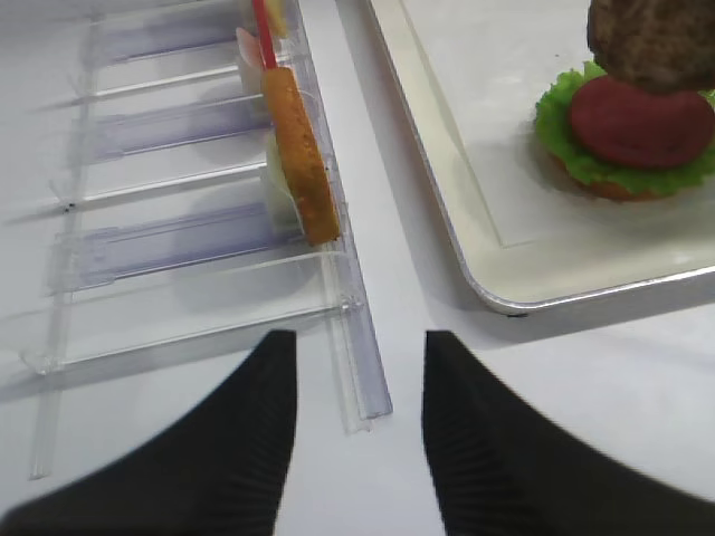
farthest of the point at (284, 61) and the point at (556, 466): the point at (284, 61)
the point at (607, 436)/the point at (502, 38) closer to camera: the point at (607, 436)
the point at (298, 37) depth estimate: 48 cm
